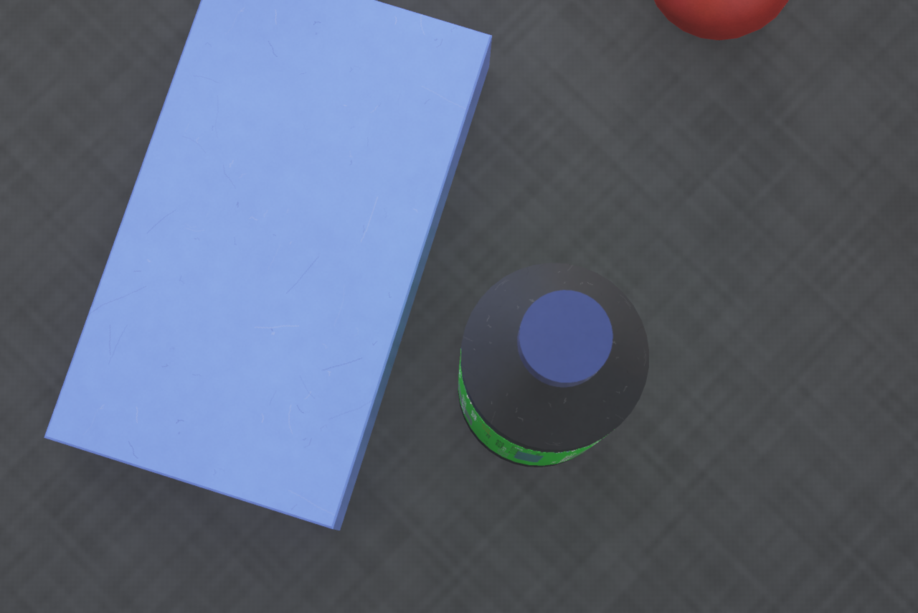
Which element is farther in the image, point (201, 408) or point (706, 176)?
point (706, 176)

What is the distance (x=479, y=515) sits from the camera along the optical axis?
24.14 inches

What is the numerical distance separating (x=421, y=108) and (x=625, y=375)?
15.9cm

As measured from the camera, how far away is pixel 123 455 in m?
0.57

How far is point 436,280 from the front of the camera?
62.9 cm

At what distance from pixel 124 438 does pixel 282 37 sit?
174 millimetres

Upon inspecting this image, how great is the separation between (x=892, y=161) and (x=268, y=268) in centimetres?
27.4

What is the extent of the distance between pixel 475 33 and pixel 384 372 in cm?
14.4

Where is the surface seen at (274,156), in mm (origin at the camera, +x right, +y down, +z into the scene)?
(-75, -61, 595)

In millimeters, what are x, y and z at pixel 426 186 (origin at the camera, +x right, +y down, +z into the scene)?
(-13, -49, 594)

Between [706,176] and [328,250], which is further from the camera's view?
[706,176]

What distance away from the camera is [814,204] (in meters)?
0.64

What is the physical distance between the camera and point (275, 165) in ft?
1.95

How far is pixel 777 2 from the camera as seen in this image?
607 mm

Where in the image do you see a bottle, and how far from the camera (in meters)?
(550, 364), 0.470 meters

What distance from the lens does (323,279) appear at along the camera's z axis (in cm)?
58.7

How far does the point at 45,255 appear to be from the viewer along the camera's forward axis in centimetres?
62.9
